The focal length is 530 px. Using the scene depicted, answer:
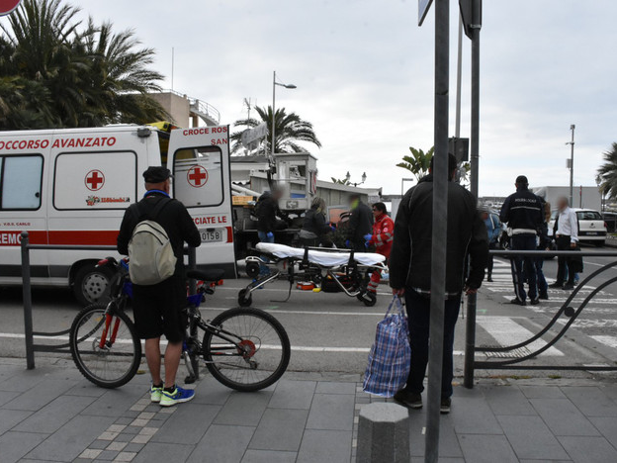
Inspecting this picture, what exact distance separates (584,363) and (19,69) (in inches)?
726

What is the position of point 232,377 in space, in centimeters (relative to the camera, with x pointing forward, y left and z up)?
(431, 61, -118)

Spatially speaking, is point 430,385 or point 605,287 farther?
point 605,287

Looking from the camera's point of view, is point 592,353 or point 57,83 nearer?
point 592,353

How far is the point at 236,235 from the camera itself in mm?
12232

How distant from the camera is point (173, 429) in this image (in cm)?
362

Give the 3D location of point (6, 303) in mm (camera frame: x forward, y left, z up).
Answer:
(8380, 4704, -1116)

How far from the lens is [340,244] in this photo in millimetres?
13915

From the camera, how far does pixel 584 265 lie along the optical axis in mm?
5037

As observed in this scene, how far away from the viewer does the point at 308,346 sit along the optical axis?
5908mm

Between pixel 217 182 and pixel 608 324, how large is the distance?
5.37 metres

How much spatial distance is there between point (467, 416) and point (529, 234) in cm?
529

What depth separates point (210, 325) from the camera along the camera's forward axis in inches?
168

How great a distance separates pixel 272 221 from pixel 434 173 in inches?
355

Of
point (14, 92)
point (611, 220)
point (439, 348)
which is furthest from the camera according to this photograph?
point (611, 220)

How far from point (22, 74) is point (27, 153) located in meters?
11.4

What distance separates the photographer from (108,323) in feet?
14.5

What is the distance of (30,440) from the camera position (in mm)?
3485

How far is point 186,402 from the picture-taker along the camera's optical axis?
406 cm

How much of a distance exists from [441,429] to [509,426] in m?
0.47

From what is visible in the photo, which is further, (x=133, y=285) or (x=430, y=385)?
(x=133, y=285)

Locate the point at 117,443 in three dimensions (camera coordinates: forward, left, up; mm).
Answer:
(3448, 1231, -1365)

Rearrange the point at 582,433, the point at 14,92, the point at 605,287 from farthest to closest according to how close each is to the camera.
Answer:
the point at 14,92 > the point at 605,287 > the point at 582,433
